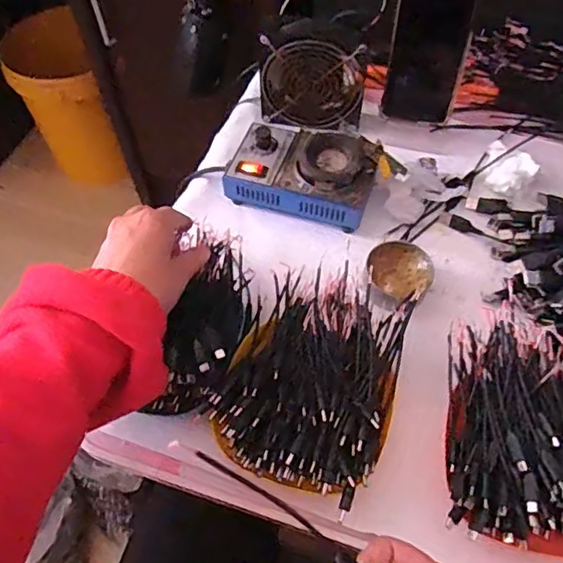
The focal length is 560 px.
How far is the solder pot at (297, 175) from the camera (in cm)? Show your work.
Edges: (233, 155), (371, 191)
True size ≈ 15.2 cm
Size in pixels = √((371 − 233)² + (191 − 155)²) = 143 px
Distance from the camera = focal length × true size ÷ size in pixels = 560 × 15.2 ÷ 143 = 59.5 cm
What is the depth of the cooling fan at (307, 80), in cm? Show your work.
Edges: (313, 19), (313, 128)
True size ≈ 12.6 cm
Size in pixels = 128 − 19 = 109 px
Distance from the camera = focal length × true size ÷ size in pixels = 560 × 12.6 ÷ 109 = 64.7 cm
